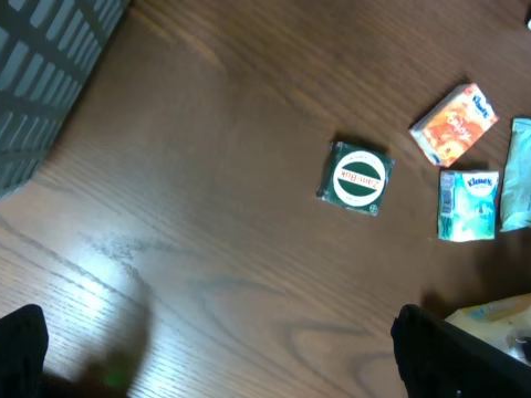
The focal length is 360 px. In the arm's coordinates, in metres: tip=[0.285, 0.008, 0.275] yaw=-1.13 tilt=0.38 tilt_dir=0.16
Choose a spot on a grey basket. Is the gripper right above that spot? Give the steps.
Grey basket: pixel (7, 54)
Going straight down, the gripper lands at: (185, 207)
Gap right in the picture ≈ -0.089 m
Gap up in the picture ≈ 0.094 m
Picture right, in the arm's axes = (cos(yaw), sin(yaw)) = (cos(-1.13), sin(-1.13)) = (0.427, -0.904)
Picture up, in the arm's axes = (-sin(yaw), cos(yaw)) = (0.904, 0.427)
Move = gap right * picture right + gap up * picture up = -0.089 * (0.427, -0.904) + 0.094 * (0.904, 0.427) = (0.047, 0.121) m
Target = tip + move = (0.285, 0.008) + (0.047, 0.121) = (0.332, 0.129) m
Distance to move = sqrt(0.047^2 + 0.121^2) = 0.130 m
Lined up (within 0.02 m)? 0.130 >= 0.02, so no
